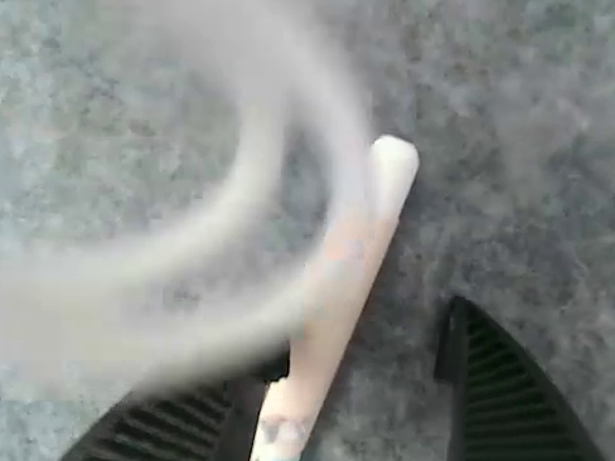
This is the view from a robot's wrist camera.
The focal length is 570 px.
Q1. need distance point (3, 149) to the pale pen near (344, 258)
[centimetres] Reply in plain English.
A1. The direct distance between point (3, 149) and the pale pen near (344, 258) works out to 9.9 cm.

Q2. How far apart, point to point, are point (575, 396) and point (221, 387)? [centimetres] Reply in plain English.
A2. Straight-line distance, point (575, 396) to point (221, 387): 7.2 cm.

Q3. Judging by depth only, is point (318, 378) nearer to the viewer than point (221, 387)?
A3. no

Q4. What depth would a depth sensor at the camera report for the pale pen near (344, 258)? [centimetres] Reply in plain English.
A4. The camera is separated from the pale pen near (344, 258) by 12.9 cm.

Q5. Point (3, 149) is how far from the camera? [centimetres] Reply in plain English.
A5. The estimated depth of point (3, 149) from the camera is 15.8 cm.

